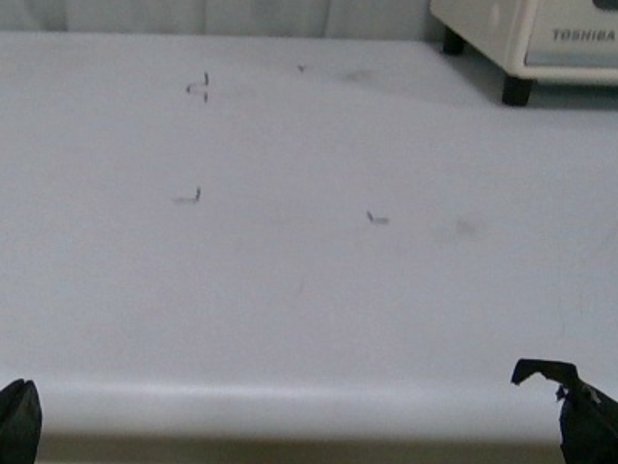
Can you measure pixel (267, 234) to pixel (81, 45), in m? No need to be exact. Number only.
0.38

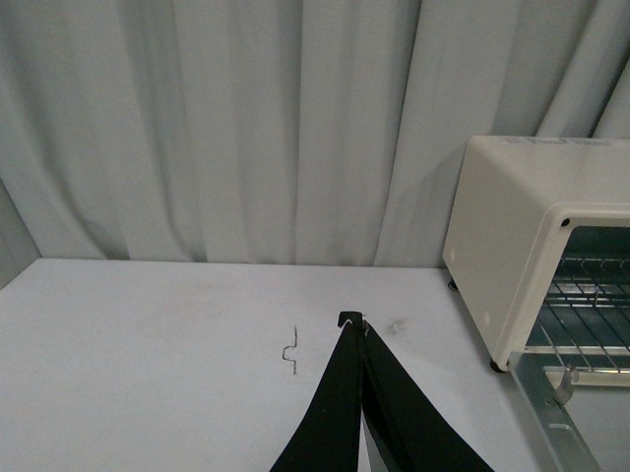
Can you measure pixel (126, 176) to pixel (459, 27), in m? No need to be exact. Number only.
0.41

